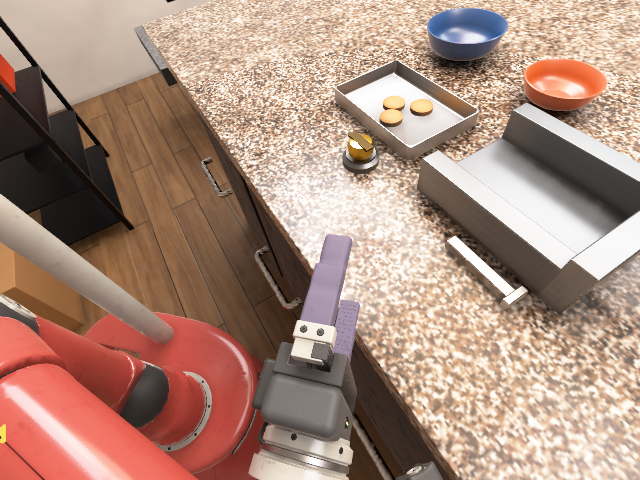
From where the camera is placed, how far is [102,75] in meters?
2.485

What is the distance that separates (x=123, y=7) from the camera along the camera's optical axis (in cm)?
228.7

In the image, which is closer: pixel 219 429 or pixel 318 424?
pixel 318 424

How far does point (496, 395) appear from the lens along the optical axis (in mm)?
338

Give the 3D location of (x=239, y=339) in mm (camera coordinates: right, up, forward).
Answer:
(-320, -396, 1338)

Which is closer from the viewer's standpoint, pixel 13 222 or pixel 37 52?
pixel 13 222

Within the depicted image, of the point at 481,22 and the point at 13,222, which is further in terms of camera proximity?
the point at 481,22

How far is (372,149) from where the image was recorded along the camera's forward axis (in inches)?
20.40

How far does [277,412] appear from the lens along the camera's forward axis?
7.93 inches

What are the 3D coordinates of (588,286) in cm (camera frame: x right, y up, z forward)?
(25.9, -4.5, 32.5)

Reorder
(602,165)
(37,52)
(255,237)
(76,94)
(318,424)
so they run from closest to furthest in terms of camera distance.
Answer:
(318,424), (602,165), (255,237), (37,52), (76,94)

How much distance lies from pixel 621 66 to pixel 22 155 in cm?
225.1

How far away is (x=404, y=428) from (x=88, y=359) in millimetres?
512

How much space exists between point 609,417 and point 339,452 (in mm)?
282

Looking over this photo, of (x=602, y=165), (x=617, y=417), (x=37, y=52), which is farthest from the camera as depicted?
(x=37, y=52)

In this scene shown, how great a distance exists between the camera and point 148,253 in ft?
5.362

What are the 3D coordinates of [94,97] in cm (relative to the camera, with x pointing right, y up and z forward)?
(-170.4, 107.7, 254.3)

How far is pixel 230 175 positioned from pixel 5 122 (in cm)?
102.2

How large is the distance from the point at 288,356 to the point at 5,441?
18.1cm

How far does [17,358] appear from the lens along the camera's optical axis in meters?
0.247

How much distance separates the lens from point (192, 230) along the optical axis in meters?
1.689

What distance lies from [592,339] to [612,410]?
0.227 ft

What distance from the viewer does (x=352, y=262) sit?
0.444 metres
